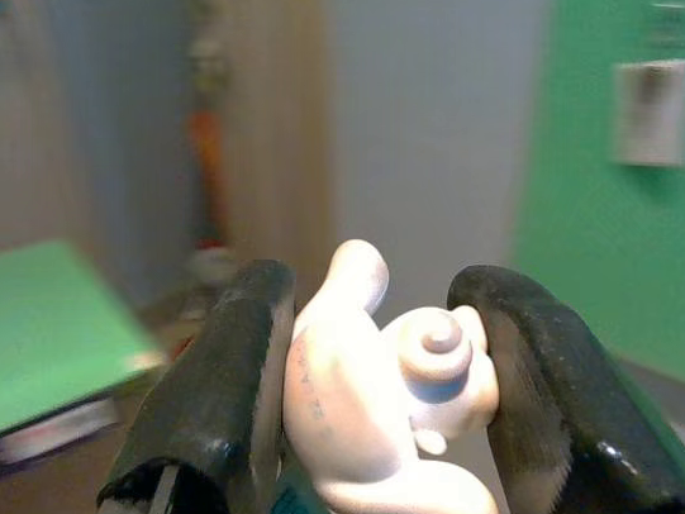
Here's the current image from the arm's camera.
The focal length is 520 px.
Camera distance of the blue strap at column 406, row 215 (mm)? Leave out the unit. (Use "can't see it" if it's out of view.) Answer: can't see it
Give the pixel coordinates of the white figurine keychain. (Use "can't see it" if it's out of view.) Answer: column 381, row 409
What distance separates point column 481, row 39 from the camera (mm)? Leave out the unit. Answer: 496
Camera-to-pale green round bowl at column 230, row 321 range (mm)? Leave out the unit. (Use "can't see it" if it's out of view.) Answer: can't see it
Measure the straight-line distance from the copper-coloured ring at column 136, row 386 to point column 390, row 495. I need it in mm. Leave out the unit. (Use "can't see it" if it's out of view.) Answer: can't see it
